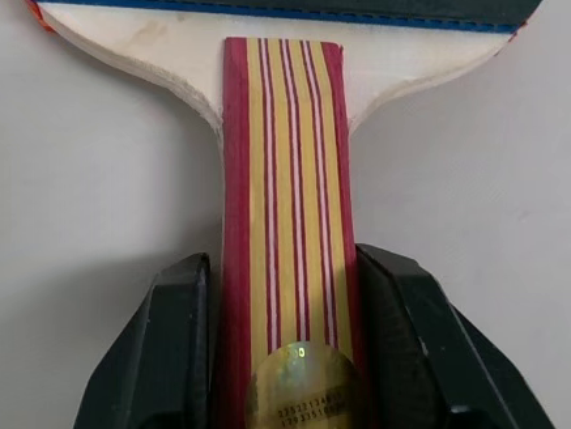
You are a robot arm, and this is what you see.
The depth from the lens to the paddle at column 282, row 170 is 9.1 cm.
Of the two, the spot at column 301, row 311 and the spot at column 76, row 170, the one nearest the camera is the spot at column 301, row 311.
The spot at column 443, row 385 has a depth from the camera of 6.3 cm.
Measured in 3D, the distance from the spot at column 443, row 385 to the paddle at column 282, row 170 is 4.4 cm.
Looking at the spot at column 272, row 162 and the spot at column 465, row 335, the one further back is the spot at column 272, row 162.
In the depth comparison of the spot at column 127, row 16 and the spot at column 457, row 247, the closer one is the spot at column 127, row 16.
